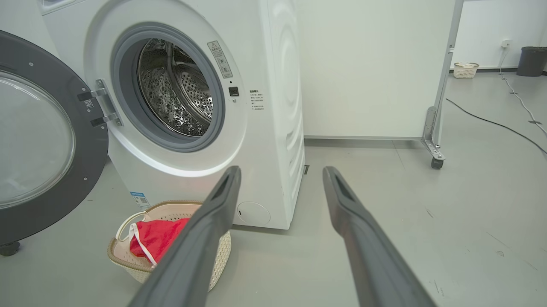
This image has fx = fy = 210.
If I'm looking through this camera, how far away is the spot at (x=323, y=131)? (in cm)
110.3 centimetres
Camera-to-spot at (x=467, y=93) range? (in cm)
175.7 centimetres
Distance from the spot at (x=294, y=98) to the spot at (x=323, y=131)? (in cm)
47.6 centimetres
Please identify which of the spot at (x=415, y=54) and the spot at (x=263, y=38) is nearest the camera.
The spot at (x=263, y=38)
